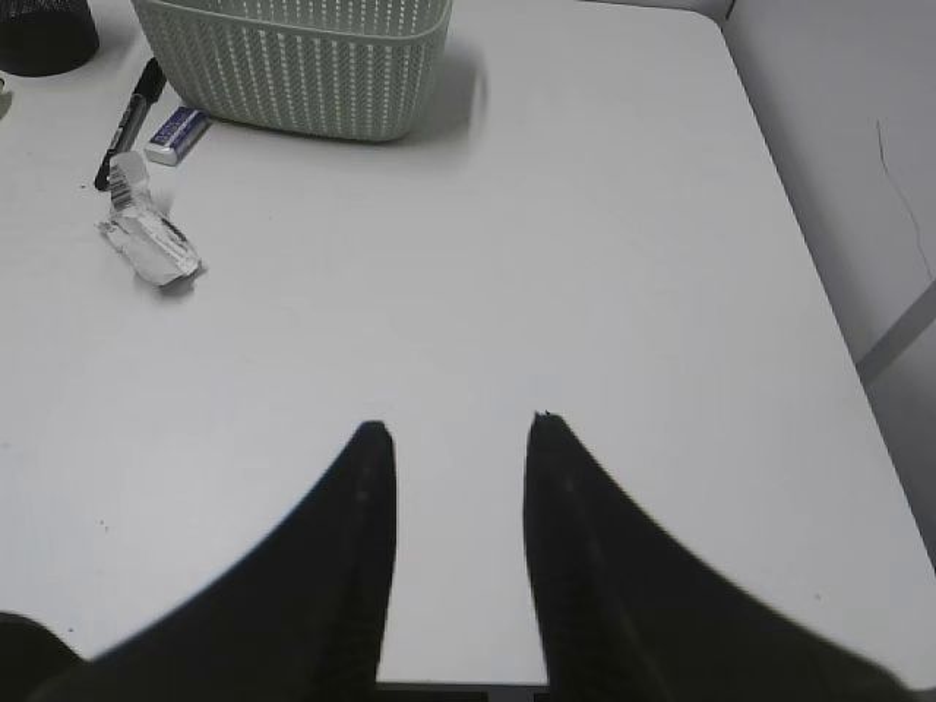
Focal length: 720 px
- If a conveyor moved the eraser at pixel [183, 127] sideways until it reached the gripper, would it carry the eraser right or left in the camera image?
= right
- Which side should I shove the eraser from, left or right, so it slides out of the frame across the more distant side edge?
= left
